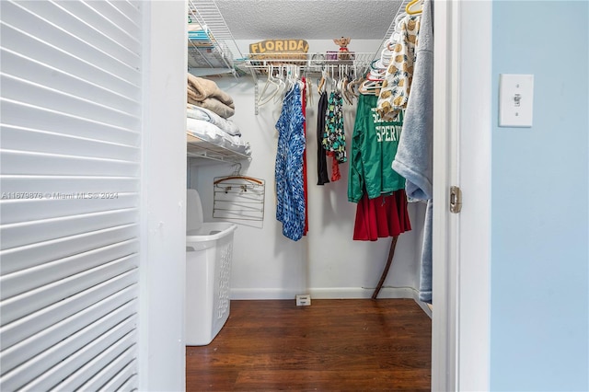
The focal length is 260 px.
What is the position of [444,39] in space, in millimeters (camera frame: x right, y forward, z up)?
(336, 585, 352)

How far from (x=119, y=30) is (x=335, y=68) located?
1646 millimetres

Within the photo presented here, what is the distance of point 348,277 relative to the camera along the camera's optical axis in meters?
2.05

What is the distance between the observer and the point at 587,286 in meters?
0.55

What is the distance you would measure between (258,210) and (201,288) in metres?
0.78

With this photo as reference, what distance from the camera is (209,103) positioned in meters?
1.39

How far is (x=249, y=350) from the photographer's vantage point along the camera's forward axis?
4.52ft

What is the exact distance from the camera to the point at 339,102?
5.87 feet

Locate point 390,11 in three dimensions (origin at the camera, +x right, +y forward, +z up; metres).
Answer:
(0.61, 1.66, 1.17)

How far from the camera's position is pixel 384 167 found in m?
1.66

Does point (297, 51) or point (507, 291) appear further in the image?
point (297, 51)

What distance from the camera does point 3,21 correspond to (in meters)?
0.32

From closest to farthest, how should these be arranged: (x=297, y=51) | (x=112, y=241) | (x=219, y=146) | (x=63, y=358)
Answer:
(x=63, y=358), (x=112, y=241), (x=219, y=146), (x=297, y=51)

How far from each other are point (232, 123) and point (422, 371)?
5.41ft

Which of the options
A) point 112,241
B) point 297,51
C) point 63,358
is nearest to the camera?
point 63,358

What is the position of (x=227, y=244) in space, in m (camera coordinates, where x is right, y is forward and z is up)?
(-0.42, 1.64, -0.30)

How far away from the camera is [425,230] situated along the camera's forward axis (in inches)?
29.7

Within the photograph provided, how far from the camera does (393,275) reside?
2.05 meters

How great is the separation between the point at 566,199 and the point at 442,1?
511 millimetres

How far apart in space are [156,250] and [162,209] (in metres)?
0.09

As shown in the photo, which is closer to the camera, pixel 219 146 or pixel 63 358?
pixel 63 358

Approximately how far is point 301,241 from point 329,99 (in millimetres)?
1068
